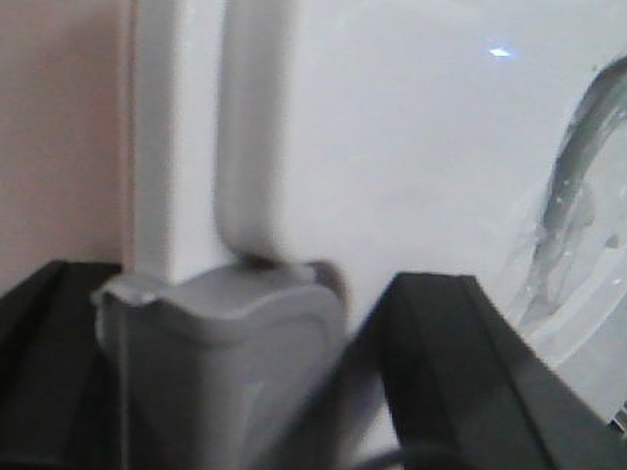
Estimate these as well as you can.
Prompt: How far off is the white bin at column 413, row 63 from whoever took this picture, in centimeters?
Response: The depth is 10.1 cm.

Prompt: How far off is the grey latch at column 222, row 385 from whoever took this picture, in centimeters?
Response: The depth is 8.9 cm.

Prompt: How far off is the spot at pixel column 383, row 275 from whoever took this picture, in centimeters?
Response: The depth is 11.4 cm.

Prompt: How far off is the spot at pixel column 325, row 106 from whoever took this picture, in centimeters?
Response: The depth is 8.8 cm.

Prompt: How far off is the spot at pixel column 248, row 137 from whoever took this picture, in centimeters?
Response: The depth is 8.5 cm.

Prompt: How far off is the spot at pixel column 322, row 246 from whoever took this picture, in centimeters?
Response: The depth is 9.8 cm.

